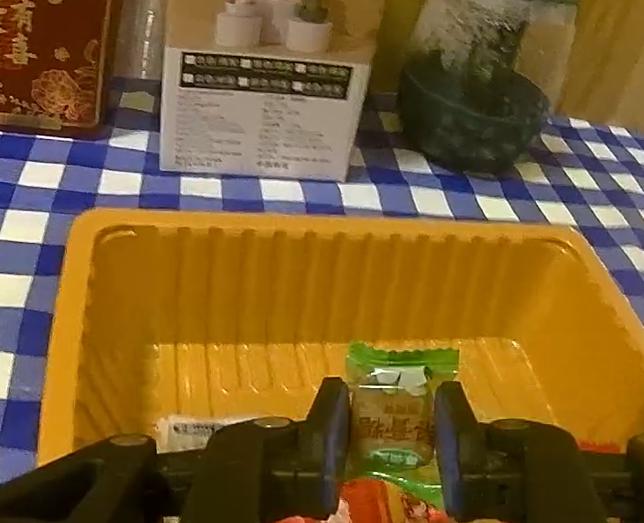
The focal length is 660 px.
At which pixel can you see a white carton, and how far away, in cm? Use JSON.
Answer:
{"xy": [275, 31], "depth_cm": 38.7}

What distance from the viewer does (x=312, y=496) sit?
0.326 ft

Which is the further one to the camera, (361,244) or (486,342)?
(486,342)

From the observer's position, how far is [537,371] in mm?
356

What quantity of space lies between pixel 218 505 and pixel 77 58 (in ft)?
1.30

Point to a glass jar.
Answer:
[482, 74]

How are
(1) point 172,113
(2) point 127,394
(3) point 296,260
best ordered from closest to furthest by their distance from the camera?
(2) point 127,394
(3) point 296,260
(1) point 172,113

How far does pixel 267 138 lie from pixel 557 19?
8.96 inches

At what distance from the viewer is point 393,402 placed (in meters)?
0.16

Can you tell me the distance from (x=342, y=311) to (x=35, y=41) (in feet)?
0.88

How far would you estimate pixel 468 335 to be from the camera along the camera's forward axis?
36.9 cm

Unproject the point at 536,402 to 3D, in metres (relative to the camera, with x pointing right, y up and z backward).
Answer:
(0.116, -0.079, -0.342)

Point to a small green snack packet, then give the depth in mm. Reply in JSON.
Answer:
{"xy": [394, 416], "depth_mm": 154}

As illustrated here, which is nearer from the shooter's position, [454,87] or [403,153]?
[454,87]

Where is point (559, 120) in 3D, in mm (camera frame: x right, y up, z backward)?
(245, 147, -640)

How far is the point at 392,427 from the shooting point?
0.15 meters

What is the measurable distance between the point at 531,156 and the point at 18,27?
0.43 metres

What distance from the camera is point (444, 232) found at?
1.107ft

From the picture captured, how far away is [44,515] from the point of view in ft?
0.25

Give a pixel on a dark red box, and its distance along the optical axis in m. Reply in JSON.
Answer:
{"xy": [37, 17], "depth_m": 0.380}

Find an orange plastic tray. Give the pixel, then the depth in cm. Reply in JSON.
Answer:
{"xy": [201, 295], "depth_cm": 32.3}

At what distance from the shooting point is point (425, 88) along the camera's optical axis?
485mm
